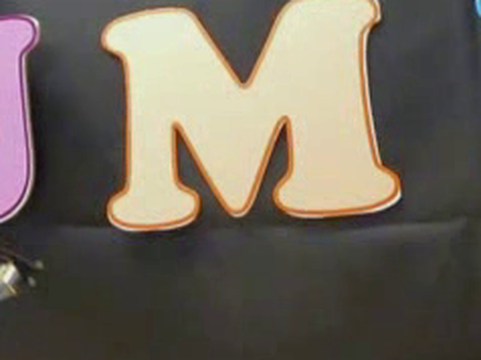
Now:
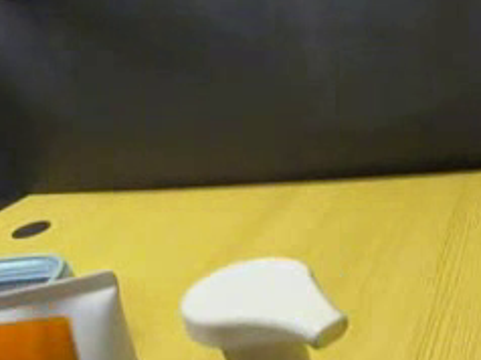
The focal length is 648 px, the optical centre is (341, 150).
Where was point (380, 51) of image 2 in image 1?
[293, 345]
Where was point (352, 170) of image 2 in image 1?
out of view
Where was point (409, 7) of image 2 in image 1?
[322, 311]
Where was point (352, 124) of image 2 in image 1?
out of view
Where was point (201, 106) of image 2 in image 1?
out of view
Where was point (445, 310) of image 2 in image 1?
out of view
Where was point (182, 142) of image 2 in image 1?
out of view
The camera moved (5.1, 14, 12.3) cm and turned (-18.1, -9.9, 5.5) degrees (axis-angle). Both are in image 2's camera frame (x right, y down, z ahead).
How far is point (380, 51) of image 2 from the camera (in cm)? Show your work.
Match in image 1: (293, 345)
Lens distortion: too large to triangulate
Estimated depth ≈ 69.0 cm
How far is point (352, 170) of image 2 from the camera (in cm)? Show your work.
Match in image 1: out of view, so can't triangulate
Estimated depth ≈ 75.2 cm
